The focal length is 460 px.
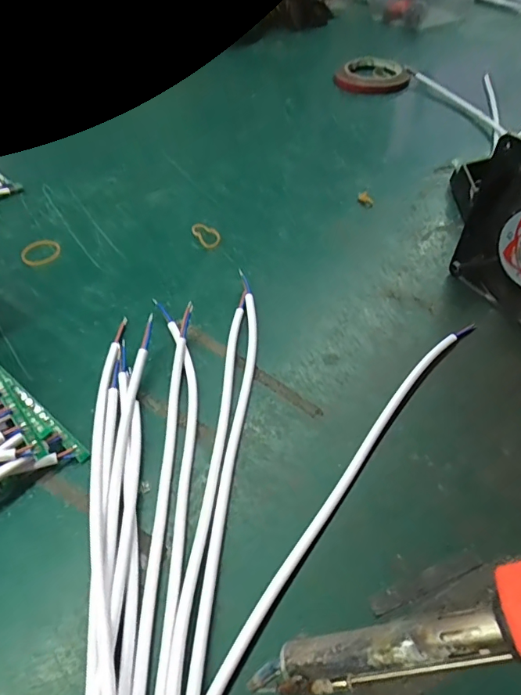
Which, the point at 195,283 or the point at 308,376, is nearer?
the point at 308,376

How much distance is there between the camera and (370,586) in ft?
0.770

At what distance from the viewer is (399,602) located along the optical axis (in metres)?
0.230

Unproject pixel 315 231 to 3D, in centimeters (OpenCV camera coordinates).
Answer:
(5.3, -11.1, 43.7)

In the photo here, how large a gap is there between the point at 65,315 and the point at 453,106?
0.580 m

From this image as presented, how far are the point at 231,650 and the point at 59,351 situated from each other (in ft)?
0.759

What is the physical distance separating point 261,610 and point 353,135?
530mm

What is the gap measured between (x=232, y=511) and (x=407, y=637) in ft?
0.416

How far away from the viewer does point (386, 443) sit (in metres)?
0.288

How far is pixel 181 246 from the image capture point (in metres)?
0.423

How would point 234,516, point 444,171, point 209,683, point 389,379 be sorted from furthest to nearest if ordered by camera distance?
point 444,171 → point 389,379 → point 234,516 → point 209,683

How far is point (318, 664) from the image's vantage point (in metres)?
0.162

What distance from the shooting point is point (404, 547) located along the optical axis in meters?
0.249

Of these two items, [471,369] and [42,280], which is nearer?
[471,369]

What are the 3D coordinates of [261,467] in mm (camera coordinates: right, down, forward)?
(1, 73, 278)

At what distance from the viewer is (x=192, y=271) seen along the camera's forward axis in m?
0.399

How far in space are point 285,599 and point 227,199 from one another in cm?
37.2

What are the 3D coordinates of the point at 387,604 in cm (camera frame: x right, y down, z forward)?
(6.4, 12.9, 23.0)

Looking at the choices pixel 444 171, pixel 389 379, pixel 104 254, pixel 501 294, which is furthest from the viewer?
pixel 444 171

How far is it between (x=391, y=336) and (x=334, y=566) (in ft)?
0.579

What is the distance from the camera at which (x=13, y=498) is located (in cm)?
26.6

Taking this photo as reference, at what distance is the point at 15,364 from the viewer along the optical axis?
33.3cm

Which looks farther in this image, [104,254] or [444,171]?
[444,171]
